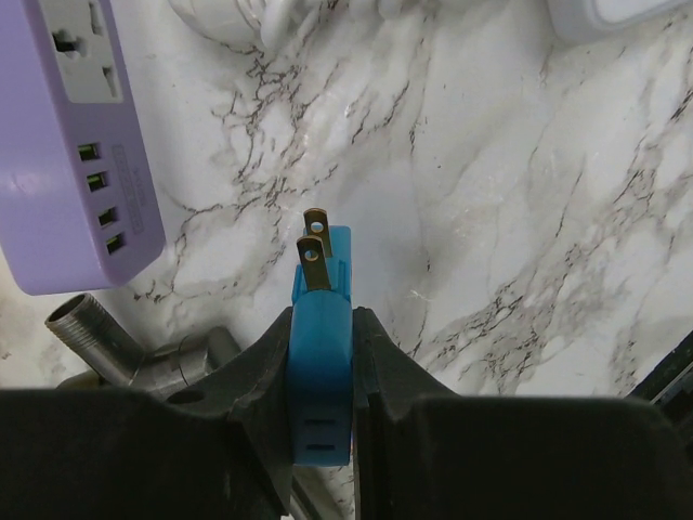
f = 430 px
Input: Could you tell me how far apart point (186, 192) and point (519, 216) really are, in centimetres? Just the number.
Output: 13.6
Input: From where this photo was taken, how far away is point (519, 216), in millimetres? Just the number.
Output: 167
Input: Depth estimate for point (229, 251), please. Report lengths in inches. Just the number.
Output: 7.3
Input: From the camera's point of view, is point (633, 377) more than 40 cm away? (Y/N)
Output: N.
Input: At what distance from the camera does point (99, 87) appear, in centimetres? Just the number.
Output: 14.3
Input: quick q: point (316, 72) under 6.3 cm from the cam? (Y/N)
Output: N.
